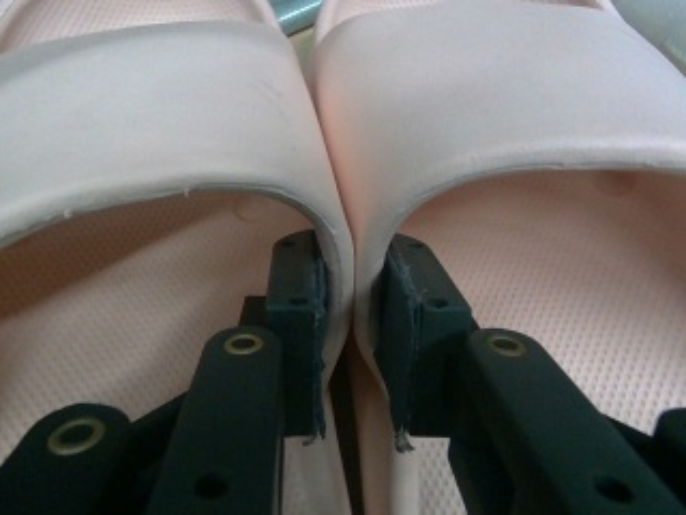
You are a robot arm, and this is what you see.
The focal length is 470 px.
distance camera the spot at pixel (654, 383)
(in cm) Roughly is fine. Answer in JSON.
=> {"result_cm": 13}
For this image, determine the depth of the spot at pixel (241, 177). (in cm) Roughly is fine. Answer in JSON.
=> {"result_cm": 9}
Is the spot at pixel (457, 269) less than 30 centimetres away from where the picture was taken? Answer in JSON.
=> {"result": true}
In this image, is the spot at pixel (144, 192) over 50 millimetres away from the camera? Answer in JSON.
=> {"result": true}
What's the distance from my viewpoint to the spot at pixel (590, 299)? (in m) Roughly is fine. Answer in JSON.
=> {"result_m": 0.14}
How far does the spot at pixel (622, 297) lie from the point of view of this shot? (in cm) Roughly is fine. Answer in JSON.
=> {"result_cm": 14}
